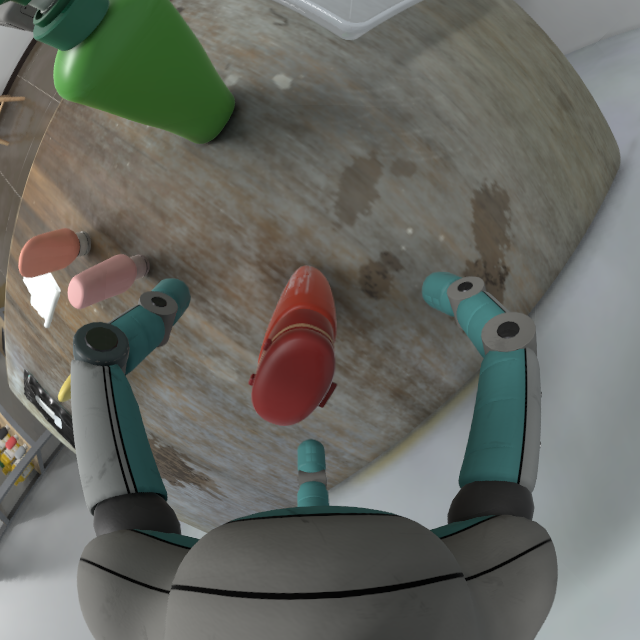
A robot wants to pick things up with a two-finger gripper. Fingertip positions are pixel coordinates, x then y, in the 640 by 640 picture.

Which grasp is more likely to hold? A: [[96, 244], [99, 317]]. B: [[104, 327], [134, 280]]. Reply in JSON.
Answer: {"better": "A", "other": "misses"}

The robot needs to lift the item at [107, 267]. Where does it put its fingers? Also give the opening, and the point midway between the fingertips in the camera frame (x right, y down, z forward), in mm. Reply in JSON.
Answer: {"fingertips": [[84, 267], [115, 297]], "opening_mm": 46, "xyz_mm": [-200, -34, 190]}

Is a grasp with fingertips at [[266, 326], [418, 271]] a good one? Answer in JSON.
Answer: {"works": false, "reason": "finger_hits_object"}

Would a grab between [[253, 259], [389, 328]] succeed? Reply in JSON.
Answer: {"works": false, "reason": "slips"}

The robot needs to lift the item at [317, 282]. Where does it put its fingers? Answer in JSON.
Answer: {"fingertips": [[245, 339], [352, 365]]}

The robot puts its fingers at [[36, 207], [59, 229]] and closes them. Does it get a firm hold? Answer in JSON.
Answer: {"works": false, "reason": "misses"}

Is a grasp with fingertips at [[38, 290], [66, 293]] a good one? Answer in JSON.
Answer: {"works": false, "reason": "misses"}

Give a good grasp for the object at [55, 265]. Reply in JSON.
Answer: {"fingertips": [[38, 290], [49, 217]]}

